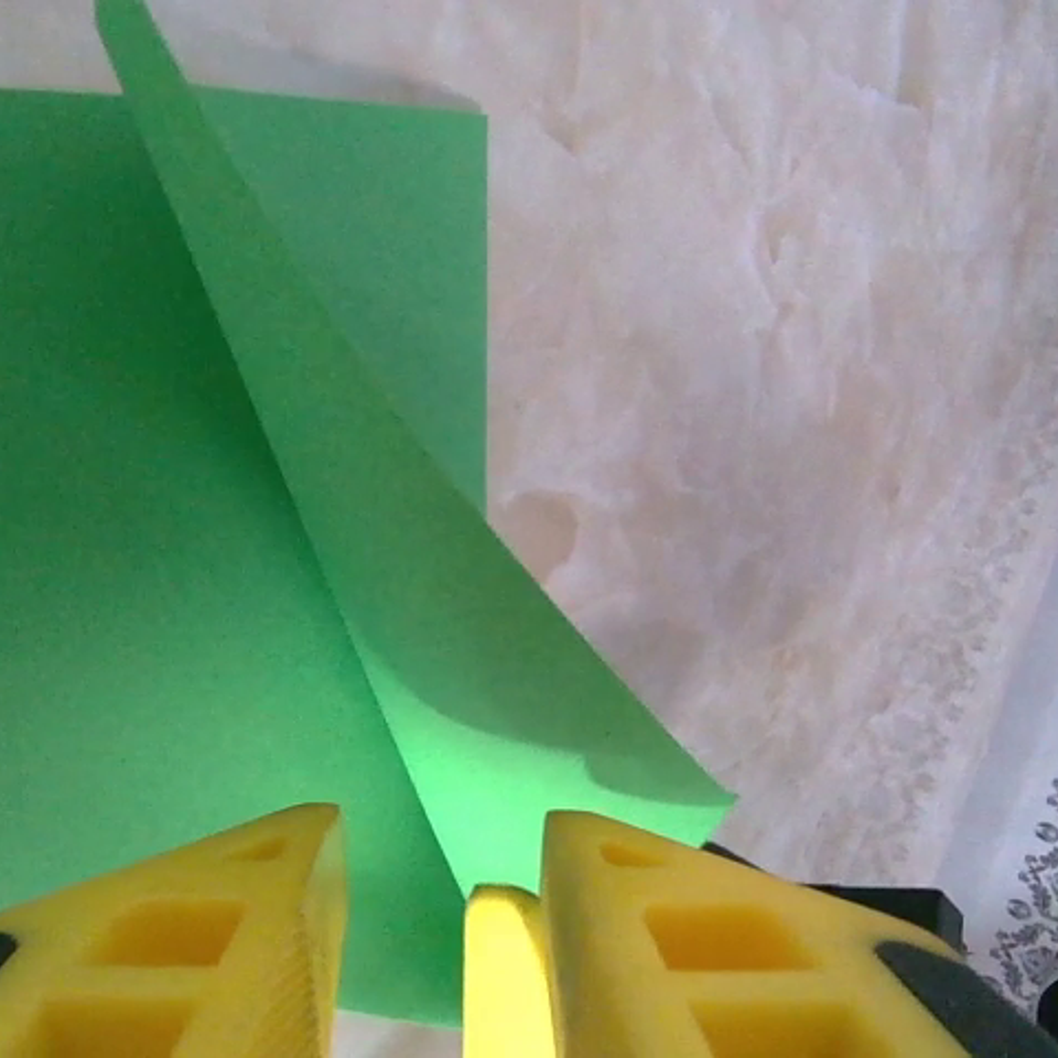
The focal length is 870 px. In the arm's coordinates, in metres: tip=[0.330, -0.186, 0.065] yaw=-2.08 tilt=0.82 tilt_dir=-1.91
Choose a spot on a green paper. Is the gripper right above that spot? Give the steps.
Green paper: at (512, 721)
Going straight down, the gripper lands at: (199, 695)
Gap right in the image ≈ 0.013 m
Gap up in the image ≈ 0.010 m (measured in the arm's xy plane; from this camera angle, the point appears below the landing spot)
Image right, in the arm's axes = (cos(yaw), sin(yaw)) = (cos(-2.08), sin(-2.08)) = (-0.487, -0.873)
Image up, in the arm's axes = (-sin(yaw), cos(yaw)) = (0.873, -0.487)
Move = gap right * image right + gap up * image up = 0.013 * (-0.487, -0.873) + 0.010 * (0.873, -0.487) = (0.002, -0.016) m
Goal = tip + move = (0.330, -0.186) + (0.002, -0.016) = (0.332, -0.202) m
Distance to move = sqrt(0.002^2 + (-0.016)^2) = 0.016 m
Lined up (within 0.02 m)? 0.016 < 0.02, so yes
